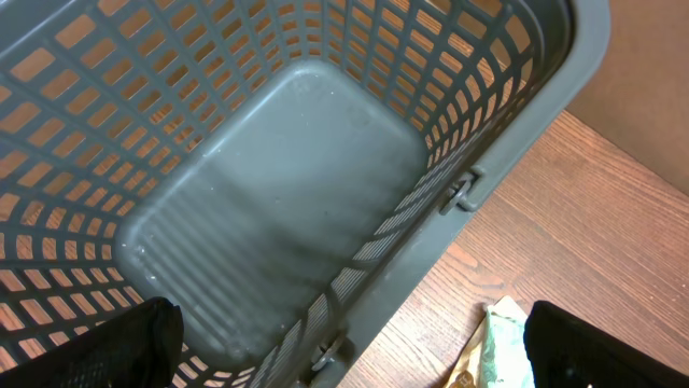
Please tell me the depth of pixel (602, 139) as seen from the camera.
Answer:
Somewhere near 48.6 centimetres.
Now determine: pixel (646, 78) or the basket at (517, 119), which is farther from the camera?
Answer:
Pixel (646, 78) is more distant.
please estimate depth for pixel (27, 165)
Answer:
Maybe 26.3 centimetres.
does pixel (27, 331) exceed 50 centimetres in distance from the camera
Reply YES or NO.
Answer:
NO
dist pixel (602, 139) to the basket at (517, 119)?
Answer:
About 43.4 centimetres.
